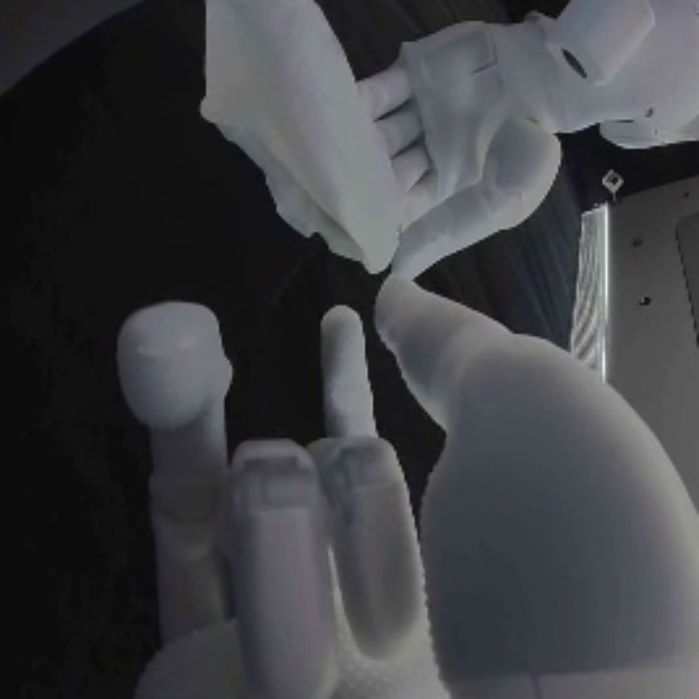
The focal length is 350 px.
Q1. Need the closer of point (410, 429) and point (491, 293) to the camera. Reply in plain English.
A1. Point (410, 429).

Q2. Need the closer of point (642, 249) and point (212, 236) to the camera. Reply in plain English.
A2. Point (212, 236).

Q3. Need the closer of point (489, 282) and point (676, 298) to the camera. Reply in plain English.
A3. Point (489, 282).

